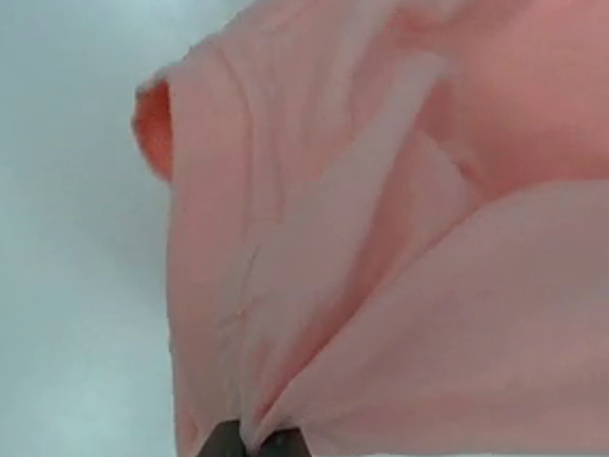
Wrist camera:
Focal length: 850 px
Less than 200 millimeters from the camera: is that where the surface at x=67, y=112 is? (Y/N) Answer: N
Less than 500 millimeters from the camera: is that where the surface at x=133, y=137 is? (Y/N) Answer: Y
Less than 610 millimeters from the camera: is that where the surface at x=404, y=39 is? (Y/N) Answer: Y
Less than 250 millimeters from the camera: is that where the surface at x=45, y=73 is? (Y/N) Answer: N
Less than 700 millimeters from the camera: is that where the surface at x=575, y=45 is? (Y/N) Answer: Y
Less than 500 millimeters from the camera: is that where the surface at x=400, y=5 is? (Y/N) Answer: Y
